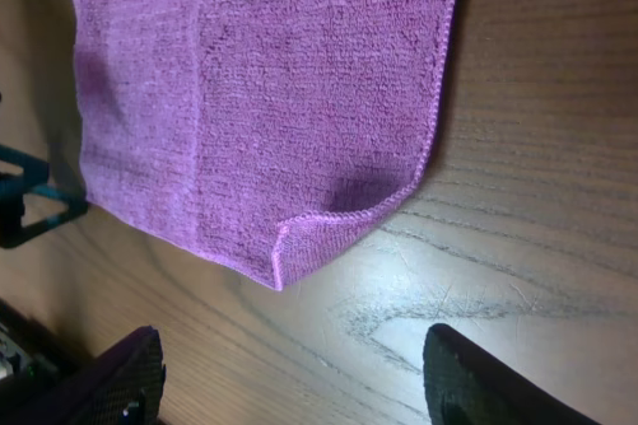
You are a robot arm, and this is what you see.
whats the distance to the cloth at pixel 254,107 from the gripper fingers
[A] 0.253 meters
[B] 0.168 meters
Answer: B
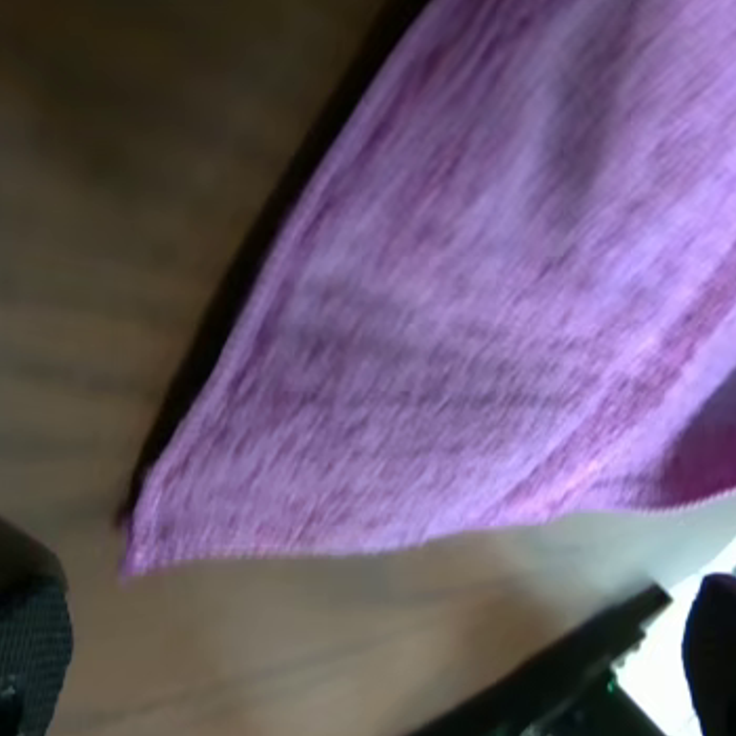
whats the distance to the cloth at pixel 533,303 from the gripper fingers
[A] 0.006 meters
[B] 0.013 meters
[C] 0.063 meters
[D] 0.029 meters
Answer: C
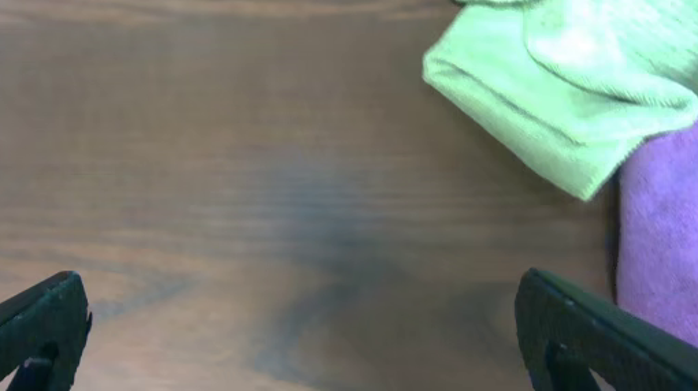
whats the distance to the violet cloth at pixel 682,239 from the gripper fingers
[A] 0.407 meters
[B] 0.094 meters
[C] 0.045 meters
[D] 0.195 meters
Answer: D
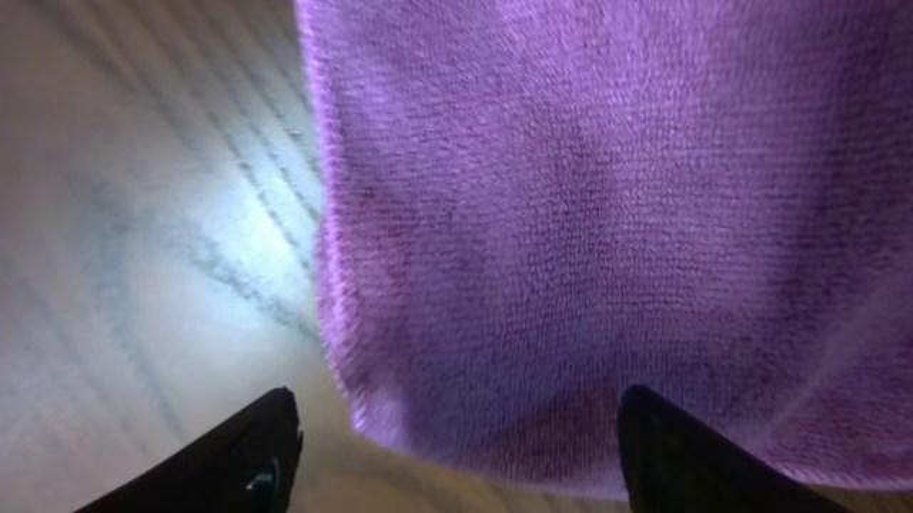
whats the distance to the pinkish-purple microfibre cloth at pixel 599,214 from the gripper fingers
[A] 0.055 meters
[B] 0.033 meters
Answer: A
